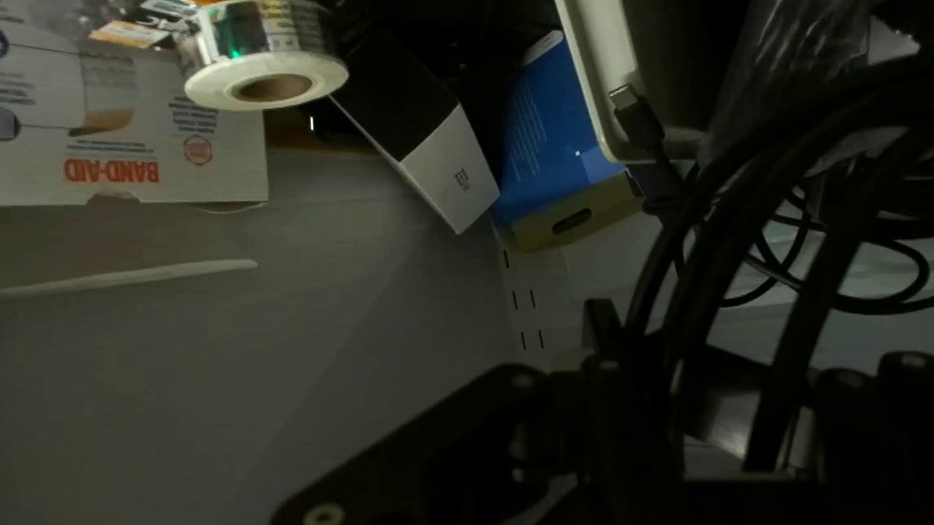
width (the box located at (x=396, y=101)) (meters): 0.05
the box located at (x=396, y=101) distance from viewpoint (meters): 0.31
